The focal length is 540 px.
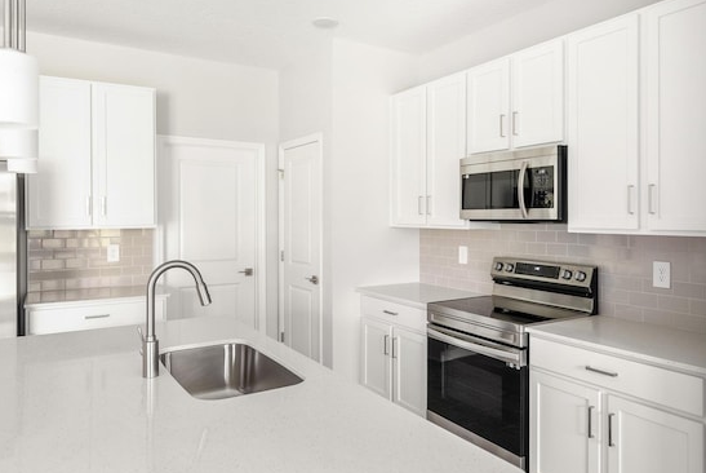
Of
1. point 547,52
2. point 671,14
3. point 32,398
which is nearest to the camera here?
point 32,398

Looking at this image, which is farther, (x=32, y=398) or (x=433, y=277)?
(x=433, y=277)

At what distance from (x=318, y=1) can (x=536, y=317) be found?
2.17 m

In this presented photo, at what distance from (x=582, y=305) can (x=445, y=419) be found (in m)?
1.01

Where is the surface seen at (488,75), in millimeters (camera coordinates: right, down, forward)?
(794, -941, 3150)

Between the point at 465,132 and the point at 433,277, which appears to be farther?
the point at 433,277

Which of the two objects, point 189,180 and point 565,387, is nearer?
point 565,387

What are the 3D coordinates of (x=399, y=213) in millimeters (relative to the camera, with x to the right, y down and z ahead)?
(342, -166, 3980)

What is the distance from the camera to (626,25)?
2.40m

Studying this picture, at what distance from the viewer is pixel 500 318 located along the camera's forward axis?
109 inches

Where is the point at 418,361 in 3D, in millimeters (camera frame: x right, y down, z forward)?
(411, 775, 3388)

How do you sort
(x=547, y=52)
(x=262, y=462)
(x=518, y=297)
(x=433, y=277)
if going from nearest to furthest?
(x=262, y=462) < (x=547, y=52) < (x=518, y=297) < (x=433, y=277)

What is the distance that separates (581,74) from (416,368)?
1.94m

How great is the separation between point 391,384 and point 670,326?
1.74 m

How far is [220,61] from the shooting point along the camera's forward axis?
4433 millimetres

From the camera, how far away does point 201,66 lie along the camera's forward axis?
14.4 feet

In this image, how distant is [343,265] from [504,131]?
1.50 meters

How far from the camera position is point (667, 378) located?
203cm

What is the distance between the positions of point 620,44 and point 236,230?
3.20m

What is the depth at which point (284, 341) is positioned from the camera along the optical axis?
4.64 meters

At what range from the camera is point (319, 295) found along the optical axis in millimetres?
4058

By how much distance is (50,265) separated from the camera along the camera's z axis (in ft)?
12.7

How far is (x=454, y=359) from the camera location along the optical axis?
3.05 meters
